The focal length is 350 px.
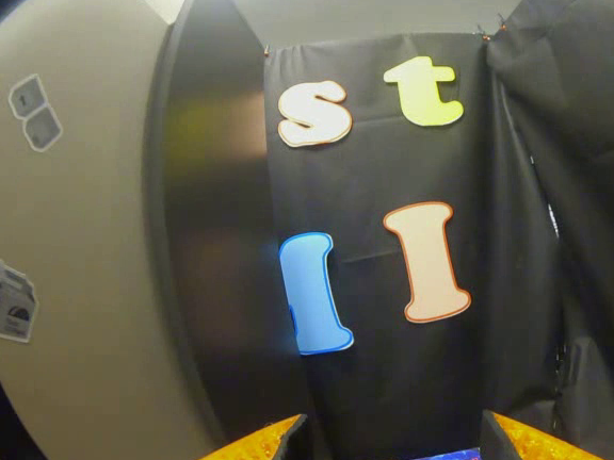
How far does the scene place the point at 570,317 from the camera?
0.594 metres

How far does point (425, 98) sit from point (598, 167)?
520 mm

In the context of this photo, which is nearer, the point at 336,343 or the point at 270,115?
the point at 336,343

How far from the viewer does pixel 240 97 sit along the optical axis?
50.8cm

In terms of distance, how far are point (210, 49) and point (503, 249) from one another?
778 millimetres

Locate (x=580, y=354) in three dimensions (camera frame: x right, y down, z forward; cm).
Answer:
(61.6, 31.3, 54.9)

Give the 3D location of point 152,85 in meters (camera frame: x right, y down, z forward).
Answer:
(-0.171, -0.173, 0.305)

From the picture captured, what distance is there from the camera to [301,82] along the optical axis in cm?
90.2

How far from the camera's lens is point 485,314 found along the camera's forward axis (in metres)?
0.736

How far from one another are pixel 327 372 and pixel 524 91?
0.929 meters

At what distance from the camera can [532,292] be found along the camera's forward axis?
668 millimetres

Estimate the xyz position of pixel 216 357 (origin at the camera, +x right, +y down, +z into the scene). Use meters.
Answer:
(-0.098, 0.140, 0.318)

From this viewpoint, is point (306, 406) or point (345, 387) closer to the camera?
point (306, 406)

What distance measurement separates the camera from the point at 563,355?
1.975ft

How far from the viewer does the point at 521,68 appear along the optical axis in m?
0.652

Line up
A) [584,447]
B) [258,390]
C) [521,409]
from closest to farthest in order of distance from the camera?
1. [258,390]
2. [584,447]
3. [521,409]

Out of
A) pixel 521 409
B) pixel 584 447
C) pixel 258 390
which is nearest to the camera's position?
pixel 258 390

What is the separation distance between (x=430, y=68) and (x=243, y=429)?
1045 millimetres

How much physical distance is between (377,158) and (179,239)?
635 millimetres

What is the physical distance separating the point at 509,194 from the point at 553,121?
0.248m

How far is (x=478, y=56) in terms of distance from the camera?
0.845 meters

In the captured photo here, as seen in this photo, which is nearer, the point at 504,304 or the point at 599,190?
the point at 599,190

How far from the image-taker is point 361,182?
0.827m
